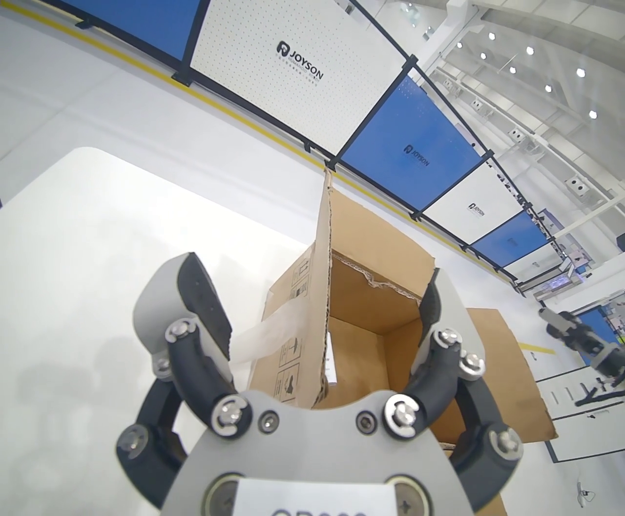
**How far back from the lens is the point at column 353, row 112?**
2.14 metres from the camera.

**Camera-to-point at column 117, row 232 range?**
The camera is 0.34 metres from the point at column 117, row 232.

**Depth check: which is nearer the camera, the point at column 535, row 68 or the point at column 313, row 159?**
The point at column 313, row 159.

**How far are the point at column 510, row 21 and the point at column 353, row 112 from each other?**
Around 6.55 metres.

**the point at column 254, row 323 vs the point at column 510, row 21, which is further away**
That's the point at column 510, row 21.

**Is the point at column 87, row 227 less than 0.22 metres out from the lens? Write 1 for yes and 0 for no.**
0

